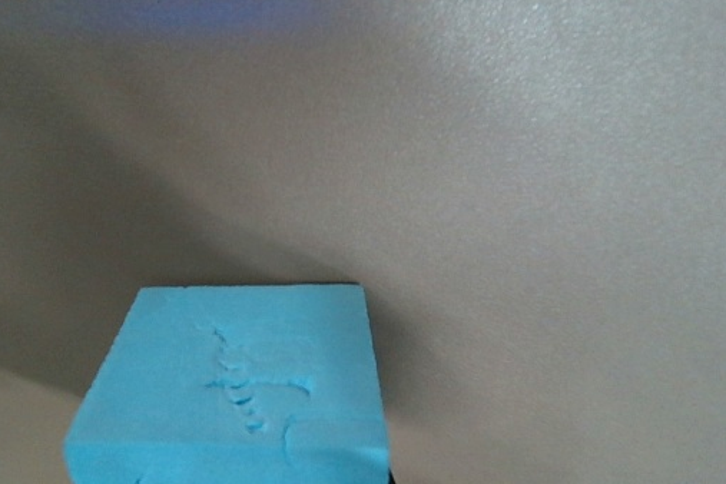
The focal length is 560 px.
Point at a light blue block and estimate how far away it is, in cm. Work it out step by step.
Pixel: (225, 441)
Endpoints: (66, 441), (387, 441)
Apparent size = 387 - 66 = 321 px
True size ≈ 5.9 cm
Depth = focal length · true size / apparent size = 560 · 5.9 / 321 = 10.3 cm
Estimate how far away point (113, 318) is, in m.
0.158
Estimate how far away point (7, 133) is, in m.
0.136
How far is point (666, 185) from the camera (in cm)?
13.1
